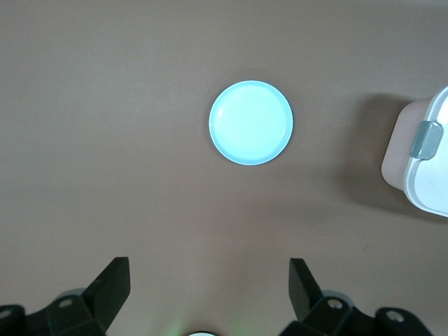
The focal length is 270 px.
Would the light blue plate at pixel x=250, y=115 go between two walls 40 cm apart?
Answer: Yes.
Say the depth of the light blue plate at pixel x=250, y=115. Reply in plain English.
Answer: The estimated depth of the light blue plate at pixel x=250, y=115 from the camera is 61.0 cm.
